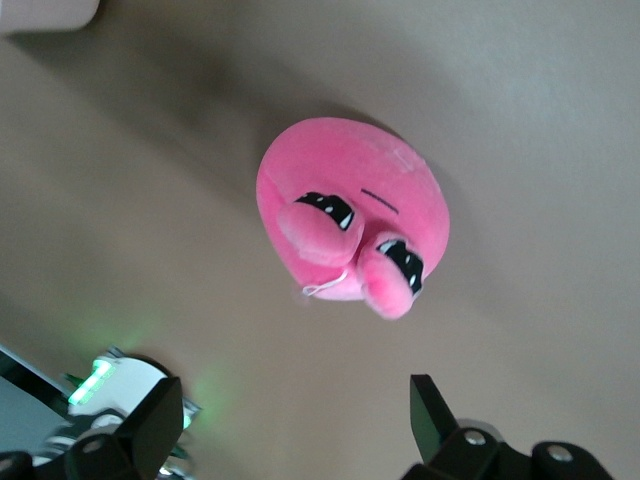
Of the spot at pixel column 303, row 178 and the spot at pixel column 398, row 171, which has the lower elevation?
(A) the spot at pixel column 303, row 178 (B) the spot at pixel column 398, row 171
(B)

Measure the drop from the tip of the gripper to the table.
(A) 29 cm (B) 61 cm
(A)

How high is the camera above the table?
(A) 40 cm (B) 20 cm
(A)

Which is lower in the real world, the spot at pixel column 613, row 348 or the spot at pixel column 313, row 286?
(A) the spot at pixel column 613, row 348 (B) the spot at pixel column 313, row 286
(A)

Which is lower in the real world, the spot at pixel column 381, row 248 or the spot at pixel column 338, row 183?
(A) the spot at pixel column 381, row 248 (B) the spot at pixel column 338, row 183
(B)

